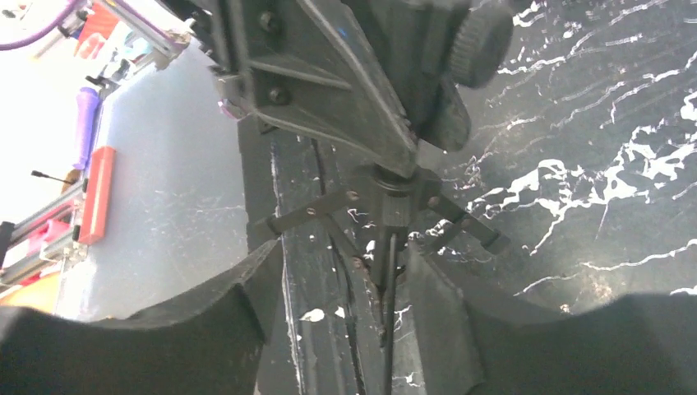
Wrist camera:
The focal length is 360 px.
> Someone directly in front of the camera, looking back at it, wants to face the round knob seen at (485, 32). Should they turn left or right?
left
> Which side of the image centre is crowded by the round knob, left or right?
right
